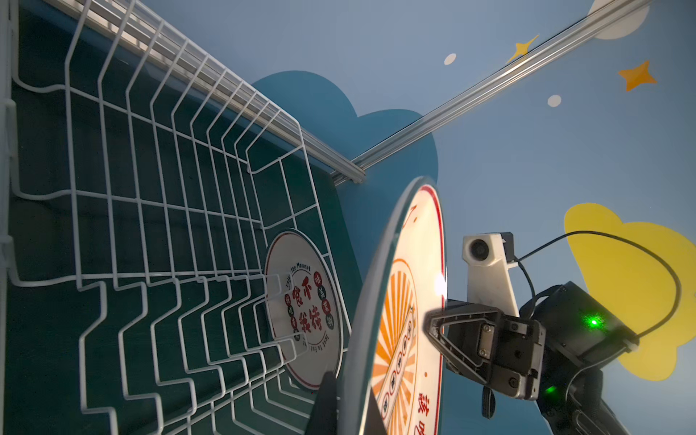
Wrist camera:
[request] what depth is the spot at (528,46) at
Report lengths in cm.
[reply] 54.5 centimeters
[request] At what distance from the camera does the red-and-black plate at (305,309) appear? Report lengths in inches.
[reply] 12.2 inches
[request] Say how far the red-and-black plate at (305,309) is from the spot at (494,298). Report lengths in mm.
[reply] 213 millimeters
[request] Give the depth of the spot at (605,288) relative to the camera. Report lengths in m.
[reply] 0.525 meters
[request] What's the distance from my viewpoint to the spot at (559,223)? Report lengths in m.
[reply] 0.567 meters
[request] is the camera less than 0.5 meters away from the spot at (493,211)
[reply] no
